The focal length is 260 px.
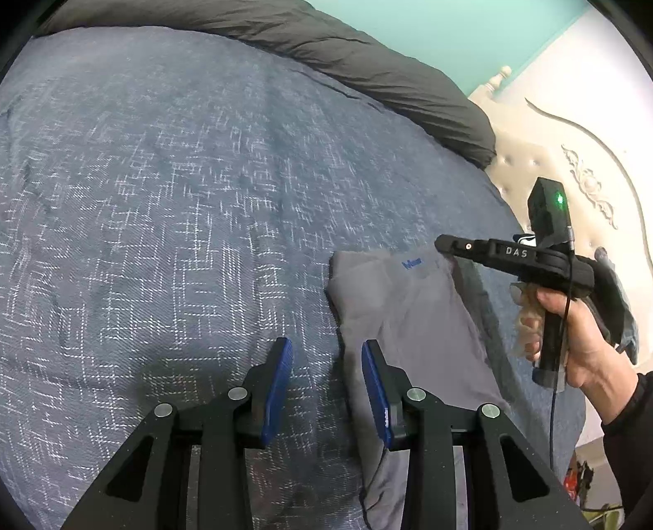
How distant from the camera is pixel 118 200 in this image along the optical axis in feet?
0.382

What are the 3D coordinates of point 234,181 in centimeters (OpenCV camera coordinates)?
(-6.8, -6.3, 17.7)

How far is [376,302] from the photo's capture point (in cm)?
17.4

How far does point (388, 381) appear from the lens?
8.7cm

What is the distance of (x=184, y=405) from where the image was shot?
9.0 centimetres

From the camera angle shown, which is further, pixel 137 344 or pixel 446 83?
pixel 446 83

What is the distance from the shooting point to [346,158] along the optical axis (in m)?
0.302

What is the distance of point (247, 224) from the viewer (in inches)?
6.36

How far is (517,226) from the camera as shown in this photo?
29.03 inches

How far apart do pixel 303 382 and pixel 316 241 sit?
101 mm

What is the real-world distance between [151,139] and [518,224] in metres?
1.038

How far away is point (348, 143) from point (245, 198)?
0.224m

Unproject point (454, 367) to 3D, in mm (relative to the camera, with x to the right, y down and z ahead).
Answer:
(119, 94, 206)

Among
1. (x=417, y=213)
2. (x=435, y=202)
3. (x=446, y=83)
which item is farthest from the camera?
(x=446, y=83)

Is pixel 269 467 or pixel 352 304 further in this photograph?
pixel 352 304

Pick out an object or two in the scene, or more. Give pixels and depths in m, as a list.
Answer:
- grey garment (412, 322): 0.197 m
- bed (180, 211): 0.139 m

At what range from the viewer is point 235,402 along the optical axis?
6.9 centimetres

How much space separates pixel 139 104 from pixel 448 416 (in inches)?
12.50
